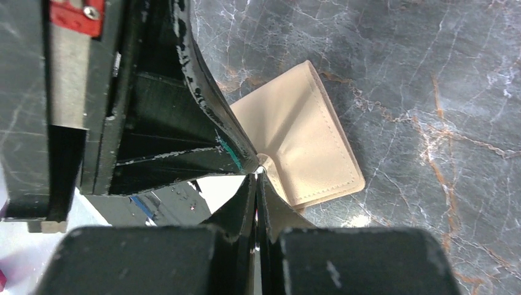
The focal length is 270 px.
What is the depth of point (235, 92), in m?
0.182
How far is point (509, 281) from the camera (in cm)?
13.1
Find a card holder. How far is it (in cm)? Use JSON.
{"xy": [307, 135], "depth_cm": 14.8}
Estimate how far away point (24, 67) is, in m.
0.053
